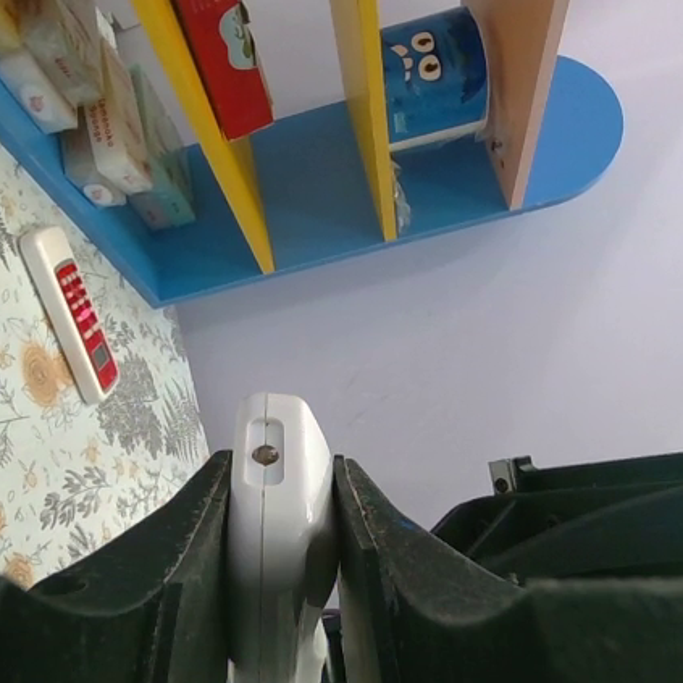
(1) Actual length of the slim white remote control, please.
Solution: 5.1 inches
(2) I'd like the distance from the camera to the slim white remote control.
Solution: 17.5 inches
